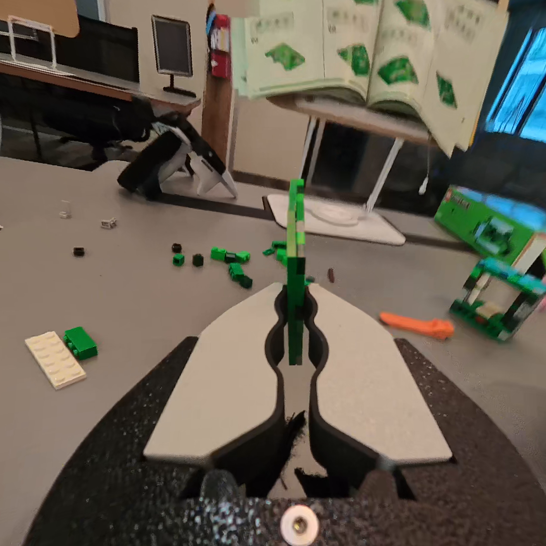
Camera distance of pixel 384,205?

3.267 meters

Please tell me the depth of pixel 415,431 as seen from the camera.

0.062 meters

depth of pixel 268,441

0.067 meters

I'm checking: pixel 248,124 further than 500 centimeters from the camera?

no

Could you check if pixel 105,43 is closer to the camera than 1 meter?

no

